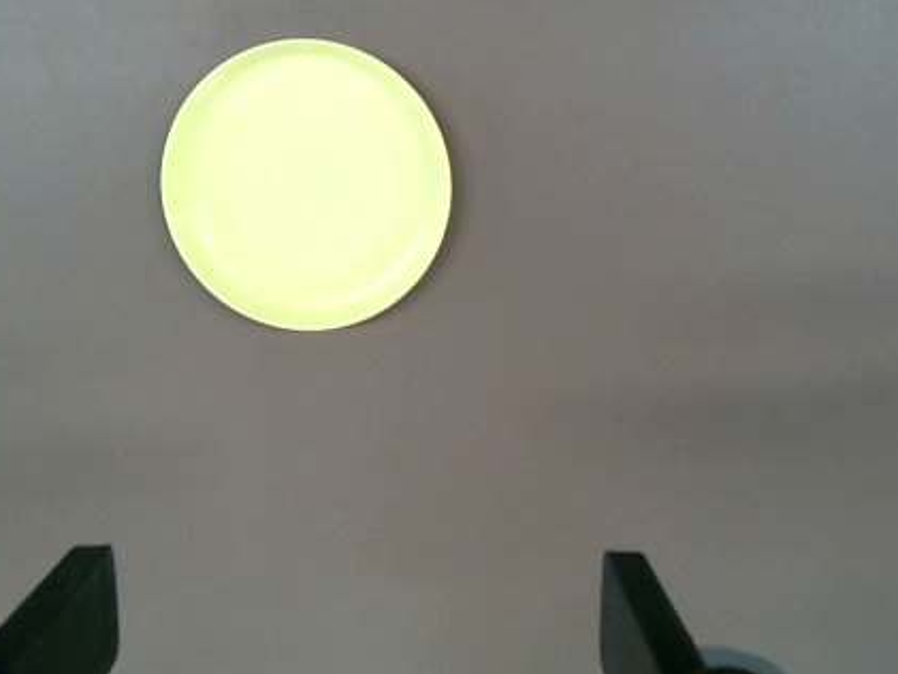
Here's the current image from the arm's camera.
Query: Estimate the camera's range to the yellow plate at (x=306, y=184). Use cm.
Result: 53.3
Query: Planning a pinch grasp: is the yellow plate at (x=306, y=184) narrower than the 8.9 cm finger gap? (yes/no)
Result: No.
